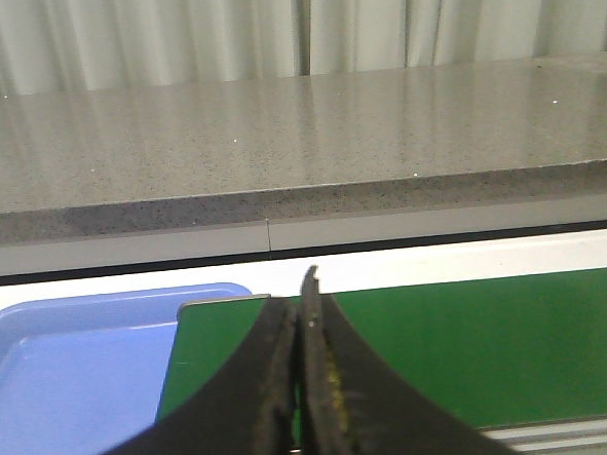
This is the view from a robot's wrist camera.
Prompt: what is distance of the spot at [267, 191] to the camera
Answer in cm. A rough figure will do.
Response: around 57 cm

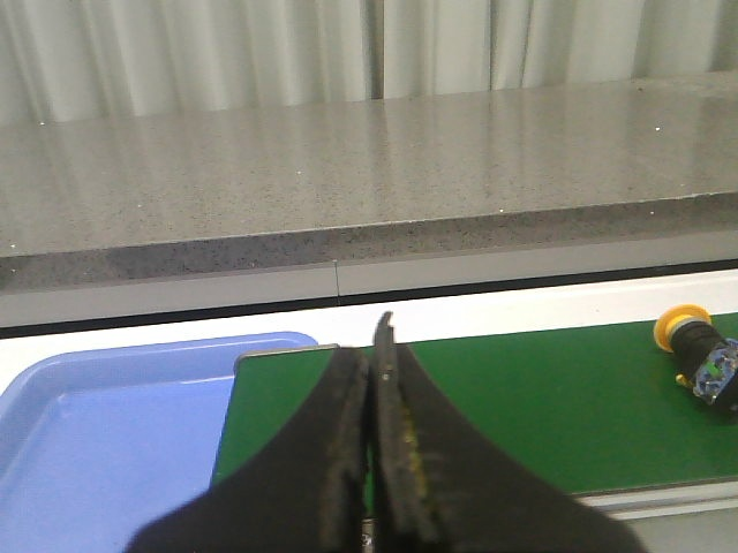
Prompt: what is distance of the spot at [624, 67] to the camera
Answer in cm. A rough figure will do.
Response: around 114 cm

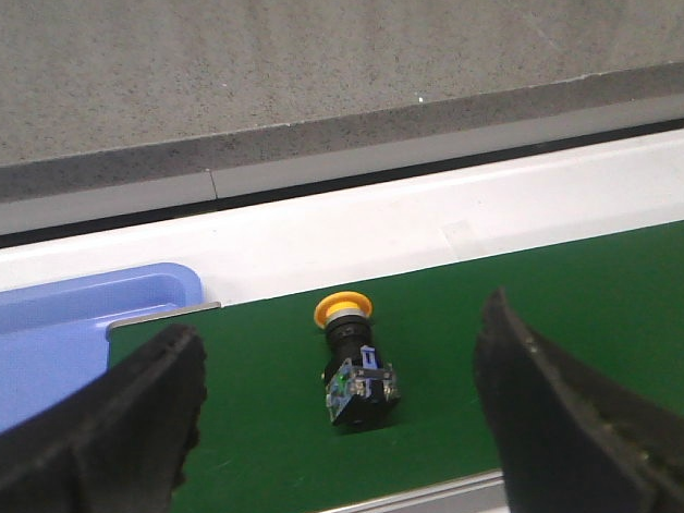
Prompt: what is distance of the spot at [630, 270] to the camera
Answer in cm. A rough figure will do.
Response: around 40 cm

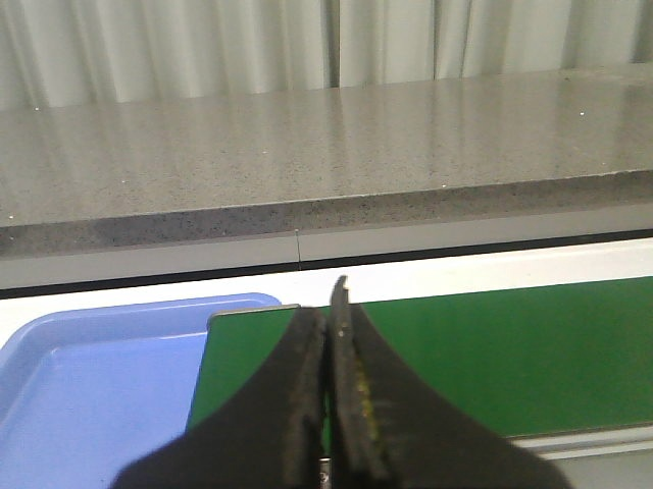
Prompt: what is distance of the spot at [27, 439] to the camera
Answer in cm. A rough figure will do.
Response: around 41 cm

